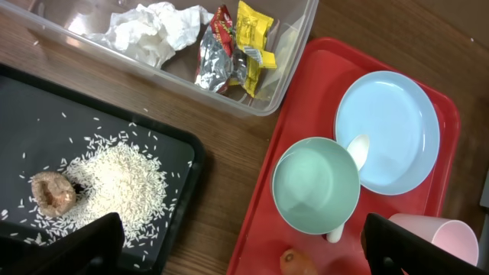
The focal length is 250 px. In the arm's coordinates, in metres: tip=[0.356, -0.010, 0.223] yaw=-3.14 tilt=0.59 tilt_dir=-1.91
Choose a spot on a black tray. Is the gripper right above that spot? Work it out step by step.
Black tray: pixel (34, 98)
Going straight down, the gripper lands at: (204, 180)
Offset right in the image ≈ -0.198 m
Offset up in the image ≈ 0.093 m
Image right, in the arm's axes = (cos(yaw), sin(yaw)) = (cos(-3.14), sin(-3.14)) = (-1.000, -0.002)
Image up, in the arm's axes = (-sin(yaw), cos(yaw)) = (0.002, -1.000)
Move = offset right × image right + offset up × image up = -0.198 × (-1.000, -0.002) + 0.093 × (0.002, -1.000) = (0.198, -0.093) m
Target = tip + move = (0.356, -0.010) + (0.198, -0.093) = (0.554, -0.103) m
Distance to move = √(0.198² + (-0.093)²) = 0.219 m
Lined up (within 0.02 m)? 0.219 ≥ 0.02, so no
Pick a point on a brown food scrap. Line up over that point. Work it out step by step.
Brown food scrap: pixel (53, 191)
Going straight down, the gripper lands at: (204, 180)
Offset right in the image ≈ -0.161 m
Offset up in the image ≈ -0.010 m
Image right, in the arm's axes = (cos(yaw), sin(yaw)) = (cos(-3.14), sin(-3.14)) = (-1.000, -0.002)
Image up, in the arm's axes = (-sin(yaw), cos(yaw)) = (0.002, -1.000)
Move = offset right × image right + offset up × image up = -0.161 × (-1.000, -0.002) + (-0.010) × (0.002, -1.000) = (0.161, 0.010) m
Target = tip + move = (0.356, -0.010) + (0.161, 0.010) = (0.517, 0.000) m
Distance to move = √(0.161² + 0.010²) = 0.161 m
Already lined up (within 0.02 m)? 0.161 ≥ 0.02, so no
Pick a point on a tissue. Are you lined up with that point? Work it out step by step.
Tissue: pixel (151, 30)
Going straight down, the gripper lands at: (204, 180)
Offset right in the image ≈ -0.065 m
Offset up in the image ≈ 0.164 m
Image right, in the arm's axes = (cos(yaw), sin(yaw)) = (cos(-3.14), sin(-3.14)) = (-1.000, -0.002)
Image up, in the arm's axes = (-sin(yaw), cos(yaw)) = (0.002, -1.000)
Move = offset right × image right + offset up × image up = -0.065 × (-1.000, -0.002) + 0.164 × (0.002, -1.000) = (0.065, -0.164) m
Target = tip + move = (0.356, -0.010) + (0.065, -0.164) = (0.421, -0.174) m
Distance to move = √(0.065² + (-0.164)²) = 0.176 m
Lined up (within 0.02 m)? 0.176 ≥ 0.02, so no
